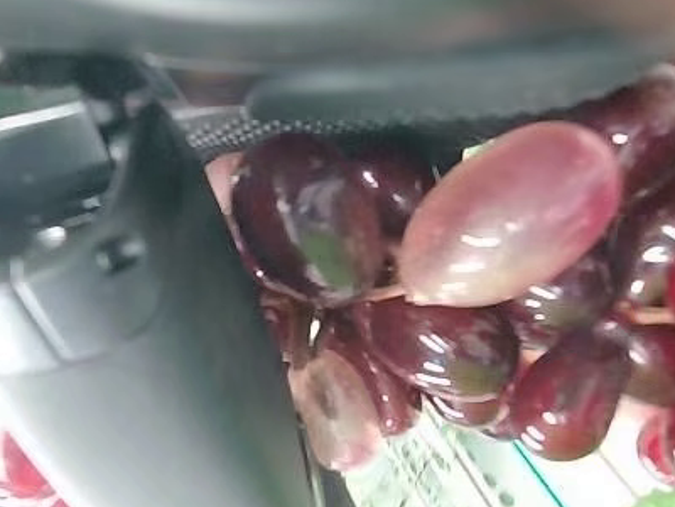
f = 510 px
> depth from camera for the point at (x=270, y=212)
0.070 meters.
> What's the 3D distance the point at (x=579, y=230) to the point at (x=628, y=354)?
0.034 meters.
> The point at (x=628, y=354) — depth?
0.090 meters.
> Is the separation between the point at (x=579, y=230) and the camera under 0.1 meters? (Y/N)
Y.
> I'd like to know the distance between the point at (x=247, y=257) and the point at (x=270, y=212).
0.008 meters.
